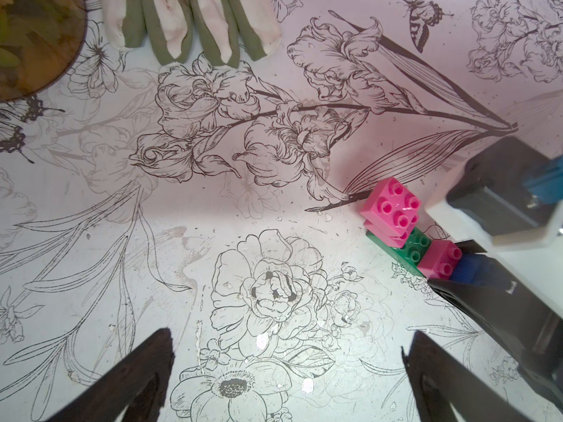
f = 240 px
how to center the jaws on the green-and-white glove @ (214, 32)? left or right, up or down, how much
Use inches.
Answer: 2.6 in left and 4.8 in up
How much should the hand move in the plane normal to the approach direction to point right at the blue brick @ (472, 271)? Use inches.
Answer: 5.5 in right and 1.4 in down
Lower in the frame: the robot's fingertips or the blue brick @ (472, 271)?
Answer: the robot's fingertips
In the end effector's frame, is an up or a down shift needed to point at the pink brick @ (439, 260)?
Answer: down
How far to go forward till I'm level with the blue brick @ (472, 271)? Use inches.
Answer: 3.2 in
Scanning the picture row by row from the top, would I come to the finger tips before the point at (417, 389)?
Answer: yes
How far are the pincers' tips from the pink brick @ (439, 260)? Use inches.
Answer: 6.5 in
